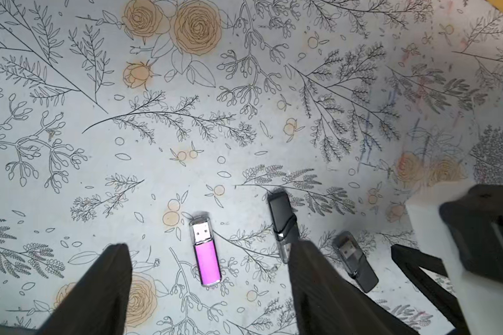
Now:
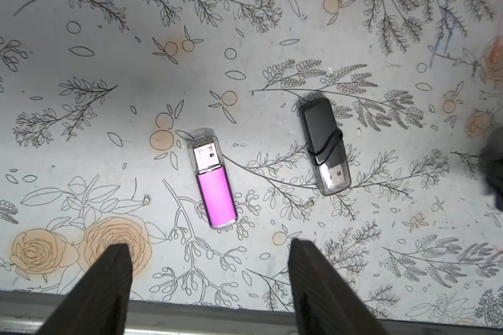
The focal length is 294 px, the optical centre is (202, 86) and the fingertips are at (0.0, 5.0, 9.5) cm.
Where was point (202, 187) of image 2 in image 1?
[197, 254]
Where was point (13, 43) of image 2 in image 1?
[79, 150]
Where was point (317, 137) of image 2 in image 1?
[279, 220]
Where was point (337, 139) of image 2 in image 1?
[293, 222]
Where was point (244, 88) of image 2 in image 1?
[229, 183]
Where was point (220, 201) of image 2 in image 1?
[210, 265]
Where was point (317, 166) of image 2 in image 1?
[279, 241]
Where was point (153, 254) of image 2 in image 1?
[158, 305]
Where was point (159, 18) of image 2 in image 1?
[175, 136]
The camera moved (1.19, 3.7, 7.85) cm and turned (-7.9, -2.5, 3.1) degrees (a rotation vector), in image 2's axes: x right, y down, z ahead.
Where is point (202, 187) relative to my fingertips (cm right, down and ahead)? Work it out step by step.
Same point in image 1: (197, 254)
Lens distortion: small, but non-square pixels can throw off triangulation
Depth by eye: about 15.7 cm
Right of the camera: about 0.0 cm
Down from the camera: about 5.1 cm
From the fingertips = (right, down, depth) - fingertips = (0.0, 5.1, 15.7) - (0.0, 5.0, 9.5) = (0.0, 0.1, 6.2) cm
If I closed now, would that point be between the fingertips? no
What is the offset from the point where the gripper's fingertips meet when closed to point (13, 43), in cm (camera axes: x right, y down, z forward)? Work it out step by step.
Same point in image 1: (79, 150)
Lens distortion: small
Corrected for the turn = (79, 150) rotated by (7.9, 2.5, -3.1) degrees = (99, 114)
Shift in x = 99 - 13 = 86 px
Pixels from centre = 99 - 202 = -103 px
Depth = (focal length * move right - pixels from centre * move ahead) / shift = (294 * 1.19 - (-103) * 7.85) / 86 = (349.86 - (-808.55)) / 86 = 1158.41 / 86 = 13.5 cm
Right of the camera: about -8.7 cm
Down from the camera: about -1.8 cm
From the fingertips = (right, down, depth) - fingertips = (-8.7, -1.8, 13.5) - (0.0, 5.0, 9.5) = (-8.7, -6.8, 4.0) cm
If I closed now, would that point be between the fingertips? no
